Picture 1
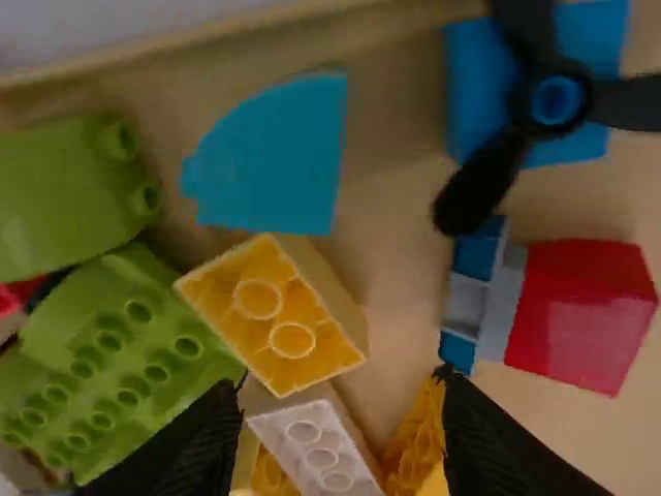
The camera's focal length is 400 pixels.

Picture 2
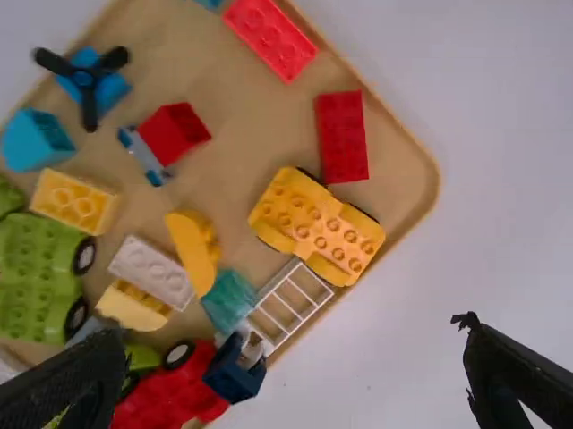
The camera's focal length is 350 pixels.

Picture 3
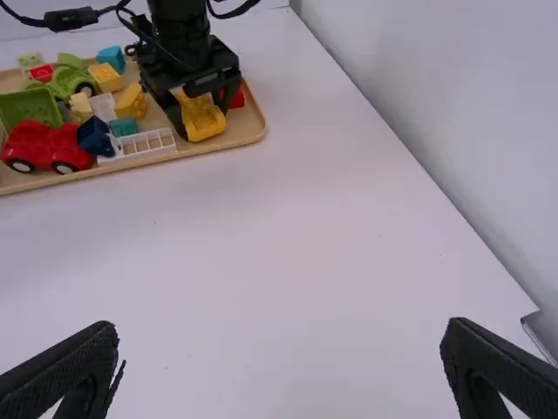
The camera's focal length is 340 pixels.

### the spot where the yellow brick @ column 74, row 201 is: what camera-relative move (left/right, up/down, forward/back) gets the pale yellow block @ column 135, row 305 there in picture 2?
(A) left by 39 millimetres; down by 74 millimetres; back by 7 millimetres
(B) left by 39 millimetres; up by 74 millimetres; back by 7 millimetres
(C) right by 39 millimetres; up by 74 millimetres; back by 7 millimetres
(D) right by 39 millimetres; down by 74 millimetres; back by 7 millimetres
B

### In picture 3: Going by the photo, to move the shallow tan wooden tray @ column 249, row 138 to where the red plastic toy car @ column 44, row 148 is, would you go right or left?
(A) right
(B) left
B

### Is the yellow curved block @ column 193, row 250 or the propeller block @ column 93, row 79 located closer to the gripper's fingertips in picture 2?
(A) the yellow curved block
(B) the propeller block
A

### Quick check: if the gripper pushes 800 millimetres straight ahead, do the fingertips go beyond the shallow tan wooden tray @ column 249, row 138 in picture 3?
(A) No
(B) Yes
B

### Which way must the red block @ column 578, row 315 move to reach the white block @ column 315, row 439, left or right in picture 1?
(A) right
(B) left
B

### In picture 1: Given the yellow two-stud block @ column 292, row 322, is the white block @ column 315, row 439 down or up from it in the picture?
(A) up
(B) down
B

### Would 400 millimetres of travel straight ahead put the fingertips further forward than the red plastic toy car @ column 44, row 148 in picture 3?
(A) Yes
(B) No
A

